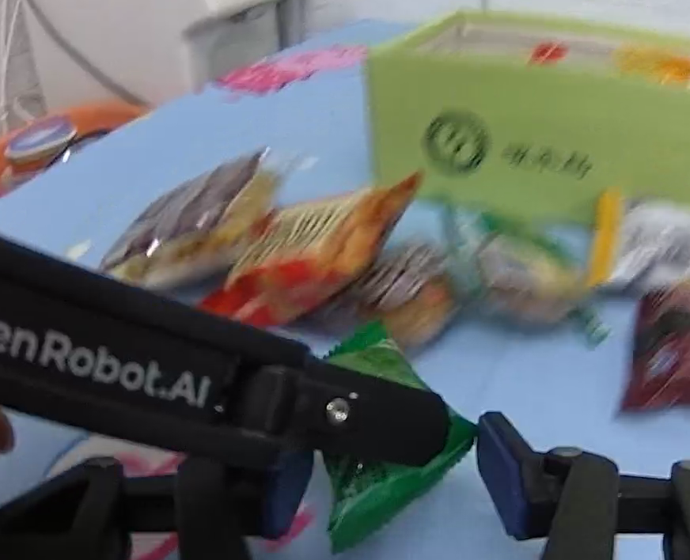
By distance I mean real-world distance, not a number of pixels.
Say how far point (628, 486) is from point (19, 48). Round it. Spell it out.
forty-seven inches

in the picture how much farther away point (108, 111) is than point (628, 486)
Round it. Spell it out.
thirty inches

What's the camera's distance to point (221, 196)? Round it. Spell it out.
eleven inches

How far does the camera sit from point (19, 48)? Round it. Spell it out.
thirty-seven inches

From where this photo was taken, how far away is point (470, 555)? Round it. Spell it out.
seven inches

please estimate depth for point (148, 451)
Round it. Spell it out.
eight inches

